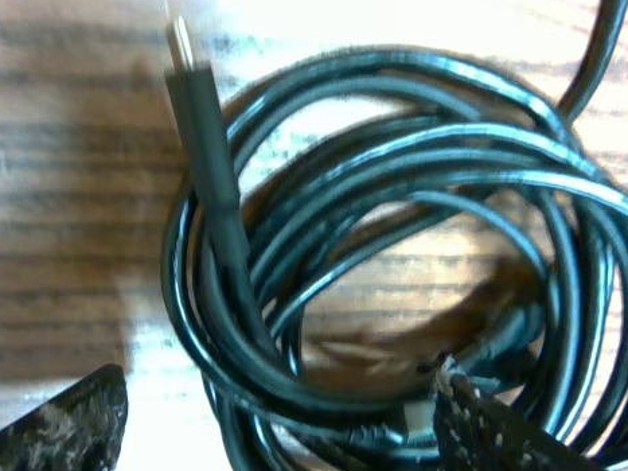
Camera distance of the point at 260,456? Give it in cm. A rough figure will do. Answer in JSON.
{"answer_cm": 11}
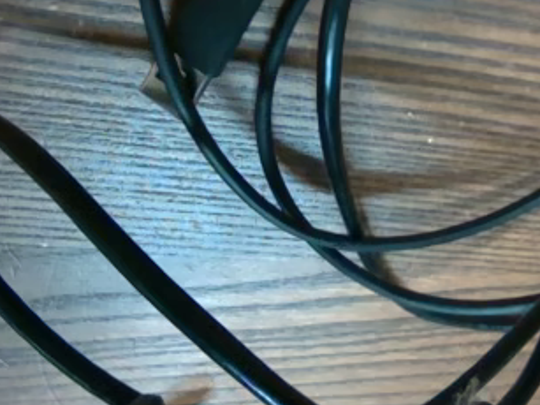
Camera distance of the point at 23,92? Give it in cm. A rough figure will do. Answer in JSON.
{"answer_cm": 14}
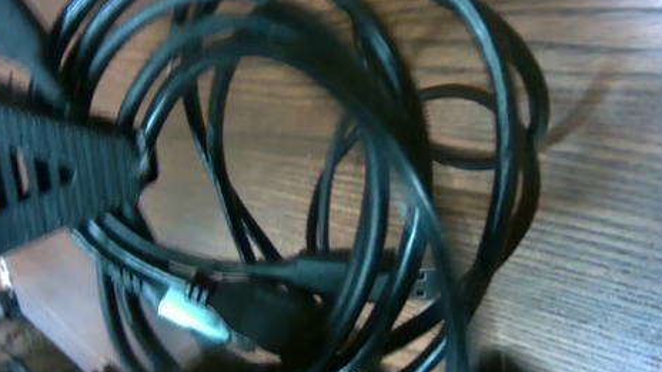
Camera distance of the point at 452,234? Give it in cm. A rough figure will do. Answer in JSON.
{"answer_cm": 18}
